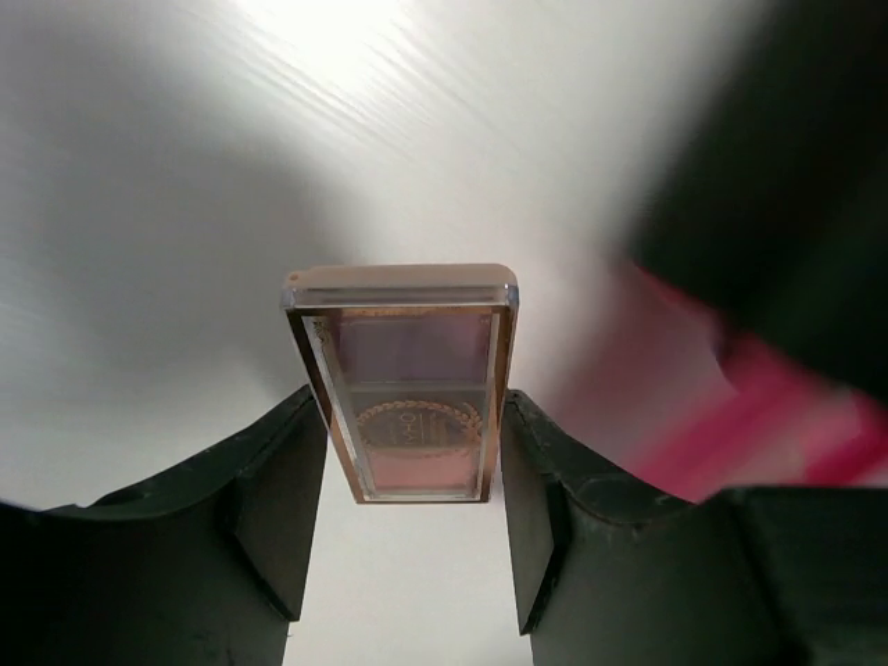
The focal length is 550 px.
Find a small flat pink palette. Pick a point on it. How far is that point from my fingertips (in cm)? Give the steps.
Where the fingertips would meet: pixel (414, 399), depth ≈ 14.9 cm
Small flat pink palette: pixel (412, 382), depth ≈ 12.6 cm
Ahead = object depth - fingertip depth = 12.6 - 14.9 = -2.3 cm
Right of the fingertips ≈ 0.1 cm
Down from the fingertips ≈ -0.7 cm
Straight-line distance = √(ahead² + right² + down²) = √((-2.3)² + 0.1² + (-0.7)²) = 2.4 cm
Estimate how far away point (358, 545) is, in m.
0.281
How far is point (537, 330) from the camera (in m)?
0.248
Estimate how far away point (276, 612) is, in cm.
9.8
